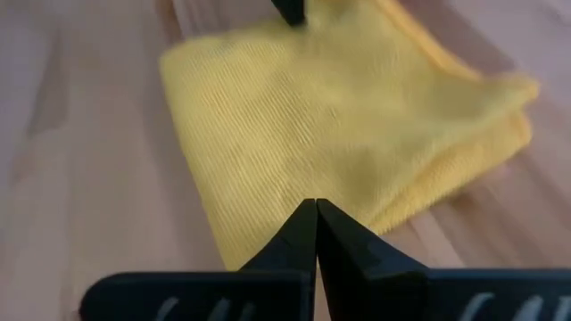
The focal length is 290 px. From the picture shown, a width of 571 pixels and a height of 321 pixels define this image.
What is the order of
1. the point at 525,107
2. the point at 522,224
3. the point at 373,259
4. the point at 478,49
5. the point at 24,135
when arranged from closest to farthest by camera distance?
the point at 373,259 < the point at 522,224 < the point at 525,107 < the point at 478,49 < the point at 24,135

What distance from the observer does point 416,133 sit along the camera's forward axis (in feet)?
0.457

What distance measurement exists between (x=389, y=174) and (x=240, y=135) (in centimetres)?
7.8

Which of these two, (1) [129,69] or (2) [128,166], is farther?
(1) [129,69]

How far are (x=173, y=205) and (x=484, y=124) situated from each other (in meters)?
0.160

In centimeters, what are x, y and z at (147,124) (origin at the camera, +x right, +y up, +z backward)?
(-8.9, 2.4, -18.5)

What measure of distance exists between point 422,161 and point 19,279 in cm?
21.1

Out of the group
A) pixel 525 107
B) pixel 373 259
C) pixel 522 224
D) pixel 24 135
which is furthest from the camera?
pixel 24 135

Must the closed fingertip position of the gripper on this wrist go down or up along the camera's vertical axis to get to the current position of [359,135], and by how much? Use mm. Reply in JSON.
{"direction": "up", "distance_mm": 32}

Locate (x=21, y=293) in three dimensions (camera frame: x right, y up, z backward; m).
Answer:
(-0.136, -0.067, -0.147)

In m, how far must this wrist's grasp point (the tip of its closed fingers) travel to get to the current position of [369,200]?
0.032

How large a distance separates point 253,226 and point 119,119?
12.8 cm

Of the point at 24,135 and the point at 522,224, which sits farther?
the point at 24,135

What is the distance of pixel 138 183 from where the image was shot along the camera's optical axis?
0.165 metres

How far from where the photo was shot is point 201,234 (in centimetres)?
14.5

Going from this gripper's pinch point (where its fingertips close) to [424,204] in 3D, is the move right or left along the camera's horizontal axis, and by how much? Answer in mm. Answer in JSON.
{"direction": "right", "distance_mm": 50}

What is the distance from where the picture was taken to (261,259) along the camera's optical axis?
62 millimetres

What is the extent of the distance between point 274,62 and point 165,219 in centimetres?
11.0

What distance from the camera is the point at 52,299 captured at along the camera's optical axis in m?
0.143

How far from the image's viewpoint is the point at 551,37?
0.162 metres

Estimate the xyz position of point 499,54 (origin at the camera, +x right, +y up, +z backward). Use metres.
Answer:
(0.120, 0.061, -0.163)

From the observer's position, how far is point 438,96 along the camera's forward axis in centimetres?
15.1

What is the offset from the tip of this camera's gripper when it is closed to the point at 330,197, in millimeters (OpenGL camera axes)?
(9, 2, -25)

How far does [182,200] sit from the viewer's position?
15.5 centimetres

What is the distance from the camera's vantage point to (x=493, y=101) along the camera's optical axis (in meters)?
0.140

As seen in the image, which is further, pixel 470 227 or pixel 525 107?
pixel 525 107

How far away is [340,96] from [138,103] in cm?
13.4
